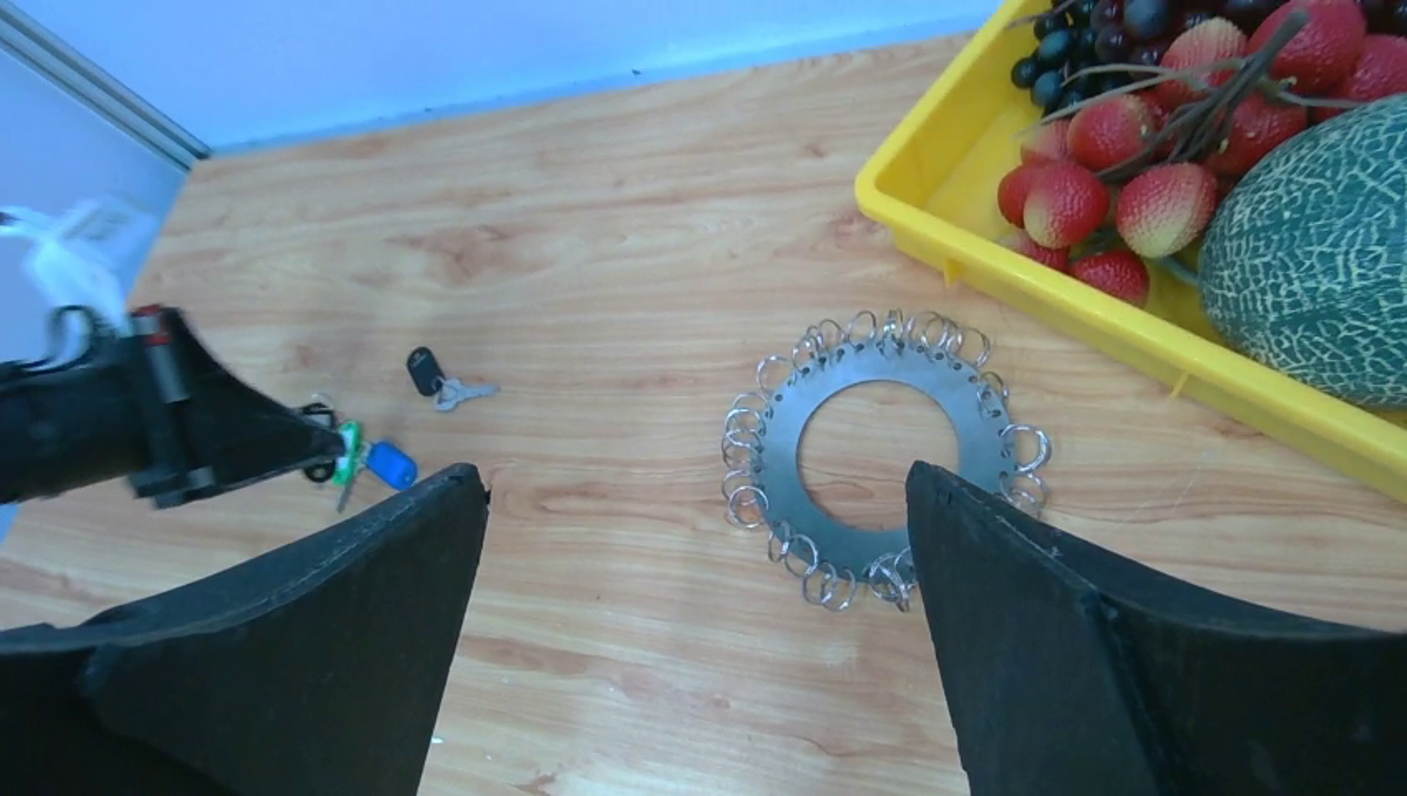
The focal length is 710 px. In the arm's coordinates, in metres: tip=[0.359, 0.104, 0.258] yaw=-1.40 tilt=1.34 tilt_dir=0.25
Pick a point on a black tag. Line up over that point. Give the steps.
Black tag: at (427, 377)
Spot straight below the gripper: (853, 630)
Gap right in the image ≈ -0.291 m
Gap up in the image ≈ 0.190 m
Image right, in the arm's axes = (cos(yaw), sin(yaw)) = (cos(-1.40), sin(-1.40)) = (0.170, -0.985)
Image up, in the arm's axes = (-sin(yaw), cos(yaw)) = (0.985, 0.170)
Move = gap right * image right + gap up * image up = -0.291 * (0.170, -0.985) + 0.190 * (0.985, 0.170) = (0.138, 0.319) m
Goal = tip + move = (0.359, 0.104) + (0.138, 0.319) = (0.497, 0.423) m
Distance to move = sqrt(0.138^2 + 0.319^2) = 0.348 m
Lined up already (within 0.02 m)? 0.348 >= 0.02, so no
